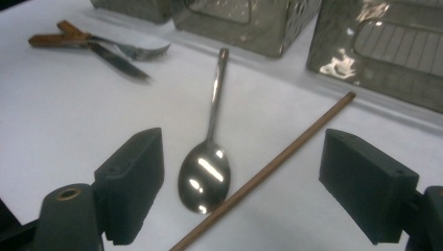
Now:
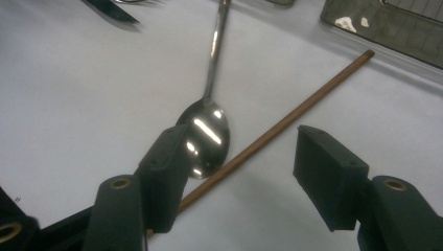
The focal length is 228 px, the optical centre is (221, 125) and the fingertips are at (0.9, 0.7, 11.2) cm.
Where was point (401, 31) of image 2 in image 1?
[377, 75]
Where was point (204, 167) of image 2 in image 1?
[208, 204]
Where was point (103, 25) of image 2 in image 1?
[118, 80]
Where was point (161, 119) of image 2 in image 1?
[168, 161]
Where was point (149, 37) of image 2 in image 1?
[159, 89]
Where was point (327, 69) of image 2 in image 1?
[315, 109]
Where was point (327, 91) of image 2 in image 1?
[317, 129]
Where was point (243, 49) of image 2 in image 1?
[240, 96]
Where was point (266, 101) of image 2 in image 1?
[263, 140]
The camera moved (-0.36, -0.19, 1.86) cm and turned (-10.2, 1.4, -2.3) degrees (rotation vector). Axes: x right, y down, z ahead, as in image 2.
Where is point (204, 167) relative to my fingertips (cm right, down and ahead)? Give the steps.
Match in image 1: (208, 204)
Lens distortion: small
With the camera's turn undone = (208, 204) rotated by (10.2, -1.4, 2.3) degrees = (201, 160)
Disparity in y = 160 − 167 = -7 px, too small to triangulate
Estimated depth ≈ 13.9 cm
Right of the camera = (x − centre x) × depth / focal length = (204 − 221) × 13.9 / 228 = -1.0 cm
Down from the camera = (y − centre y) × depth / focal length = (167 − 125) × 13.9 / 228 = 2.6 cm
Offset = (right, down, depth) − fingertips = (-1.0, 2.6, 13.9) − (0.9, 0.7, 11.2) = (-1.9, 1.9, 2.7) cm
Between the fingers? no
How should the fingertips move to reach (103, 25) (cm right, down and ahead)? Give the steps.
Match in image 1: (118, 80)
Lens distortion: small
With the camera's turn undone = (118, 80) rotated by (10.2, -1.4, 2.3) degrees = (108, 30)
Disparity in x = 108 − 103 = 5 px, too small to triangulate
Estimated depth ≈ 20.6 cm
Right of the camera = (x − centre x) × depth / focal length = (103 − 221) × 20.6 / 228 = -10.7 cm
Down from the camera = (y − centre y) × depth / focal length = (25 − 125) × 20.6 / 228 = -9.0 cm
Offset = (right, down, depth) − fingertips = (-10.7, -9.0, 20.6) − (0.9, 0.7, 11.2) = (-11.6, -9.7, 9.4) cm
Between the fingers? no
